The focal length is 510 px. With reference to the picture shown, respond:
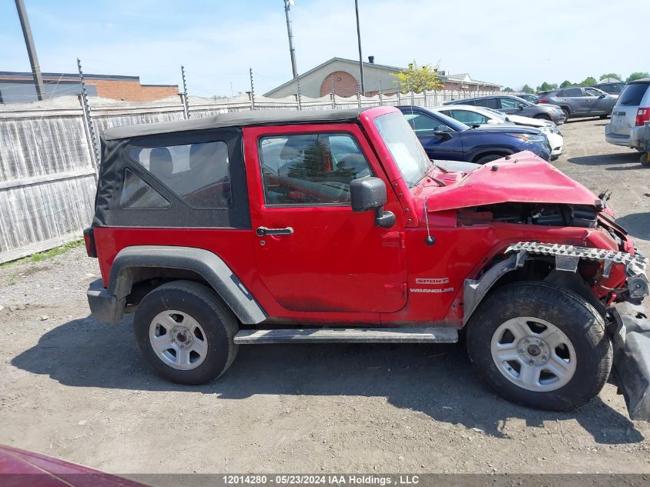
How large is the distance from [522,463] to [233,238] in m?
2.36

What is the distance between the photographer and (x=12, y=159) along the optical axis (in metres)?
7.73

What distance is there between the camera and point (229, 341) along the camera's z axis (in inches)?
151

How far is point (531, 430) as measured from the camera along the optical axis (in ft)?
10.3

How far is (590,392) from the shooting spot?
3.15 m

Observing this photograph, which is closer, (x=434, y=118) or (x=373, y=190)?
(x=373, y=190)

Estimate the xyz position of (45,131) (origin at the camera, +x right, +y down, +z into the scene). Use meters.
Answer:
(-4.51, -1.82, 8.19)

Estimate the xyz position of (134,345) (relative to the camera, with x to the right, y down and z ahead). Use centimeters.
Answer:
(-182, 98, 485)

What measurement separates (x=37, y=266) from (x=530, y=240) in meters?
6.99

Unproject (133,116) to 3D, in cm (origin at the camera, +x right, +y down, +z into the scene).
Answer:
(-364, -242, 965)

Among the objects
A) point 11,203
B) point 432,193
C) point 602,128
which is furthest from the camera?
point 602,128

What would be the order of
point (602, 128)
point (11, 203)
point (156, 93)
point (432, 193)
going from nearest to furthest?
1. point (432, 193)
2. point (11, 203)
3. point (602, 128)
4. point (156, 93)

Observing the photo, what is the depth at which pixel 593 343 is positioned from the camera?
10.1ft

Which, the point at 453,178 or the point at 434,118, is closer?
the point at 453,178

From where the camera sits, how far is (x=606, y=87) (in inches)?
1114

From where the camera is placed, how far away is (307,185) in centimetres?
360

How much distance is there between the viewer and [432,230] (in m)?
3.38

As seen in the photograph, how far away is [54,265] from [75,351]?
326 centimetres

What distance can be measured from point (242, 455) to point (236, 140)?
213 centimetres

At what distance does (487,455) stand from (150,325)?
8.49 ft

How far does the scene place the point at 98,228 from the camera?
404 cm

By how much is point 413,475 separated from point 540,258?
5.19 ft
